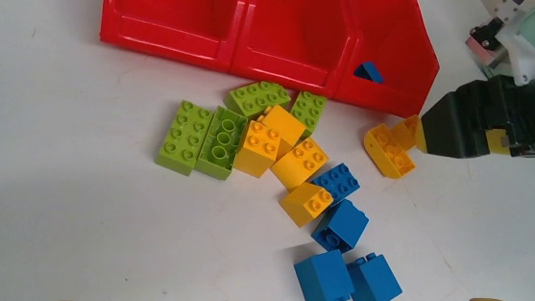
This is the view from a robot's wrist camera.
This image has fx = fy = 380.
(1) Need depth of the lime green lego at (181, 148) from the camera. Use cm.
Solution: 32 cm
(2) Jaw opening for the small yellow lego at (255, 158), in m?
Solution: 0.03 m
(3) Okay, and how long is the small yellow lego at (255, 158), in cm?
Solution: 5 cm
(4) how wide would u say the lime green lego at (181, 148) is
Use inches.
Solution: 1 in
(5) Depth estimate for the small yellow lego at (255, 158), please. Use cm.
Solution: 34 cm
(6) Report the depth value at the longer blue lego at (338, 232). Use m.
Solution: 0.34 m
